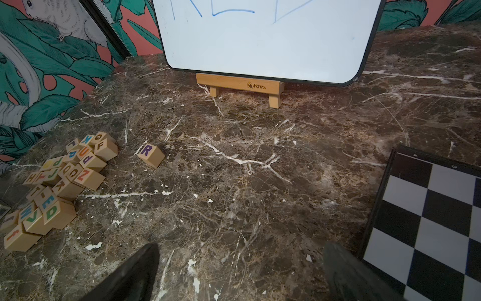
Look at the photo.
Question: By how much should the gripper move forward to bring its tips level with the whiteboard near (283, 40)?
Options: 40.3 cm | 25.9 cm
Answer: 25.9 cm

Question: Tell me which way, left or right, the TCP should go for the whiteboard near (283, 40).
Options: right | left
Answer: right

